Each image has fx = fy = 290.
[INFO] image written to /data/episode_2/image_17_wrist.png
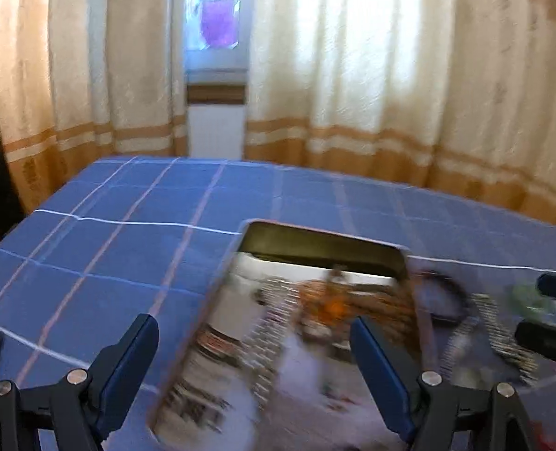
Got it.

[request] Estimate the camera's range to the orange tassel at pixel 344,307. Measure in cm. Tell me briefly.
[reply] Close to 21.4 cm.
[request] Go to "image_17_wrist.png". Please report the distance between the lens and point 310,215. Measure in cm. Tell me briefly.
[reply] About 35.5 cm.
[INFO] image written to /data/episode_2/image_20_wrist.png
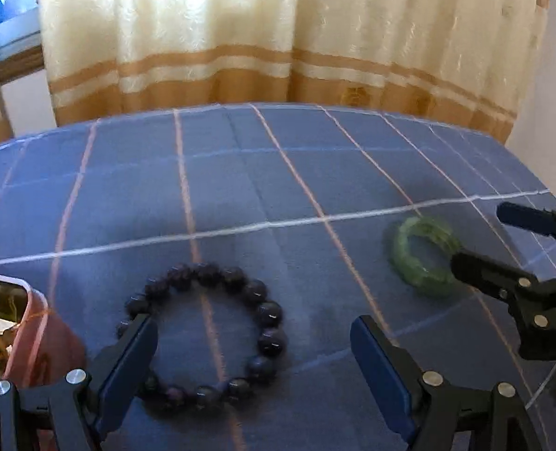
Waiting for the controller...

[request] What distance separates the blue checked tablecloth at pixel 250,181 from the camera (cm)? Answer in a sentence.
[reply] I'd estimate 21.9 cm.
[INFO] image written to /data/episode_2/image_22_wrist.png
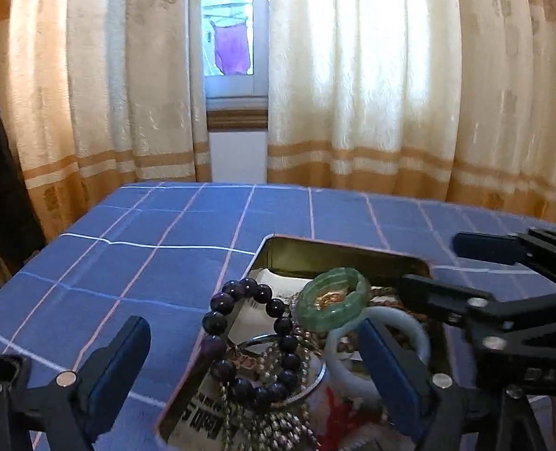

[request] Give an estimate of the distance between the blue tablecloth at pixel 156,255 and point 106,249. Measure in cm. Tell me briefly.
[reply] roughly 7.1 cm
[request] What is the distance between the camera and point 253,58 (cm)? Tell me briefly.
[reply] Roughly 79.8 cm from the viewpoint.
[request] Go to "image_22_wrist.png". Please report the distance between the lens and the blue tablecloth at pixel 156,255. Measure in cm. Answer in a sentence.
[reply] I'd say 29.4 cm.
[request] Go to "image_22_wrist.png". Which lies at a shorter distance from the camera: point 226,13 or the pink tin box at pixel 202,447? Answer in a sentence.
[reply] The nearer one is the pink tin box at pixel 202,447.
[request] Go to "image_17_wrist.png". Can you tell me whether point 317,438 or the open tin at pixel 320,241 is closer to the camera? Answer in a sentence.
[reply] Point 317,438 is closer.
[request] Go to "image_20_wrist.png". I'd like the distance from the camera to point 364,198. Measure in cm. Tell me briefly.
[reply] Maybe 22.5 cm.
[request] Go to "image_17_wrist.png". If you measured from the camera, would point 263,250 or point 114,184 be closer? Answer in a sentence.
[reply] That's point 263,250.
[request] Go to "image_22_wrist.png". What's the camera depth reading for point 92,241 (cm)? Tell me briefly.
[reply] Maybe 31.3 cm.
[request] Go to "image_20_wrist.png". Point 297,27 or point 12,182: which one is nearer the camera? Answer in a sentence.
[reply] It looks like point 12,182 is nearer.
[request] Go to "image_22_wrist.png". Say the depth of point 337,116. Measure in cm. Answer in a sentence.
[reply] It's roughly 68.3 cm from the lens.
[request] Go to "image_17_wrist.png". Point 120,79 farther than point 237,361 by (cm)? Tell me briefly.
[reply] Approximately 39.6 cm.
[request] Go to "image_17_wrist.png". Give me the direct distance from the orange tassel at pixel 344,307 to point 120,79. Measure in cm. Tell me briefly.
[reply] About 72.1 cm apart.
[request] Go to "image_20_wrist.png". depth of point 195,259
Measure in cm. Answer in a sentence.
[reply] That's 15.9 cm.
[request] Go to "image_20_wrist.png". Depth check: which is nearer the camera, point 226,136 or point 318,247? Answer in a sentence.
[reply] I'd say point 318,247.
